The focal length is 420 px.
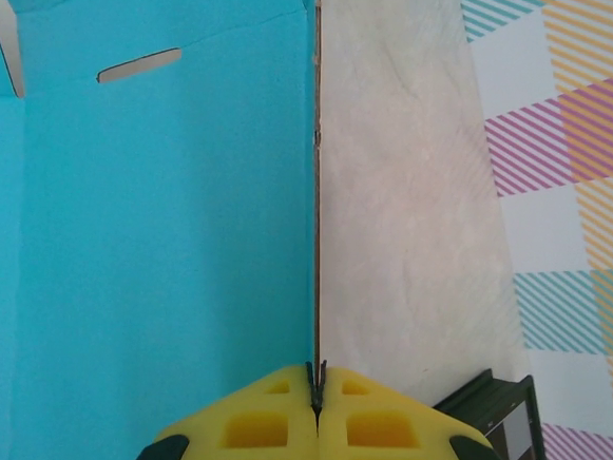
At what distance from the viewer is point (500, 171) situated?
456mm

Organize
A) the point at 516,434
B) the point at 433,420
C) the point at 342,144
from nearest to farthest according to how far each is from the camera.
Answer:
the point at 433,420 → the point at 342,144 → the point at 516,434

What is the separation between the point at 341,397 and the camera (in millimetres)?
74

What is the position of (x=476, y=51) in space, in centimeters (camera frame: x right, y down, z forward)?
(18.7, -19.7, 45.4)

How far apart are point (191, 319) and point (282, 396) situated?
77 mm

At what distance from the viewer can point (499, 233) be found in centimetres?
45.5

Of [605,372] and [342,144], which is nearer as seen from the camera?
[342,144]

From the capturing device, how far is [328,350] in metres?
0.29

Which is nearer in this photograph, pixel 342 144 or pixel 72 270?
pixel 72 270

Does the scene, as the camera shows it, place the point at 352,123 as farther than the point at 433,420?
Yes

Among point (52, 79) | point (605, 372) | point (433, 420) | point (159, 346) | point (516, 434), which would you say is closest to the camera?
point (433, 420)

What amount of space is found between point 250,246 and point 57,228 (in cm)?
7.8

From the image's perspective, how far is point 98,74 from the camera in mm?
165

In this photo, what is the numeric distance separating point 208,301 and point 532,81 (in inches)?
16.46

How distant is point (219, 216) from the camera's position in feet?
0.48

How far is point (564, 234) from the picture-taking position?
416 millimetres

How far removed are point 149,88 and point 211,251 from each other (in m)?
0.07

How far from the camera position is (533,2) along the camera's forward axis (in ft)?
1.33

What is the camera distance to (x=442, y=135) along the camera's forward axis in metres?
0.41

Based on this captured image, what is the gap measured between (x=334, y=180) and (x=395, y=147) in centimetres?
8.1

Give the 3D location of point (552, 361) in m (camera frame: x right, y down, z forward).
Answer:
(0.270, 0.144, 0.446)

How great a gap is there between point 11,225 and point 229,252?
9.2cm

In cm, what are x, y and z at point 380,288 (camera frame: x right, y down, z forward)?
(5.8, 4.6, 32.7)
